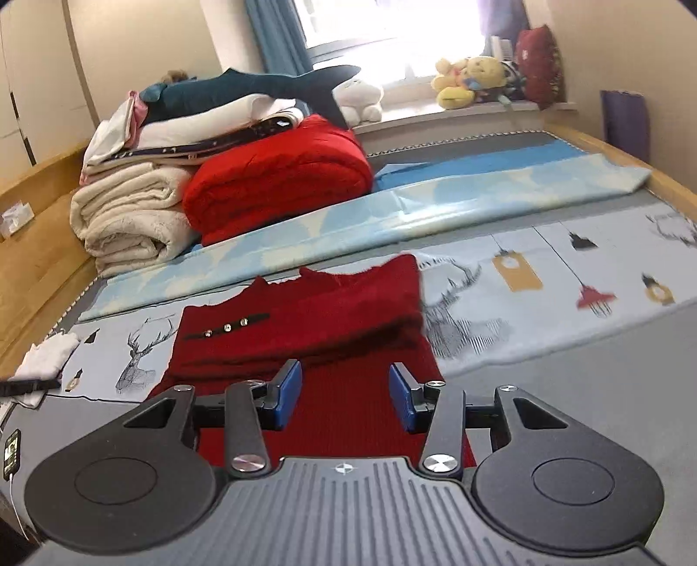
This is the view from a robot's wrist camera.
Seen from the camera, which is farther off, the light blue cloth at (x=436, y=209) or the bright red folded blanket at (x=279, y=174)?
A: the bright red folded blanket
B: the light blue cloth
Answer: A
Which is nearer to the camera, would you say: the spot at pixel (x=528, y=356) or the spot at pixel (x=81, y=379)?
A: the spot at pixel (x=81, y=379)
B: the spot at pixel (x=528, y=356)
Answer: B
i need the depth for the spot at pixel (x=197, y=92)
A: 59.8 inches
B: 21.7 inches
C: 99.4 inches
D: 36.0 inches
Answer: D
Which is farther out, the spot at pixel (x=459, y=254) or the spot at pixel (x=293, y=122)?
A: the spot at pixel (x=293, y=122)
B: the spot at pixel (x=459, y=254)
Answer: A
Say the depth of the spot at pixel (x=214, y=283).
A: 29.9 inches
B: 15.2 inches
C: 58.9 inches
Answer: A
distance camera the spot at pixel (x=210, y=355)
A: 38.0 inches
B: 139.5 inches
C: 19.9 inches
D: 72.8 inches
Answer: C
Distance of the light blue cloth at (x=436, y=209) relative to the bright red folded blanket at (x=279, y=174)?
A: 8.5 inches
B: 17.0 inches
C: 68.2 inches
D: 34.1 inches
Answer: B
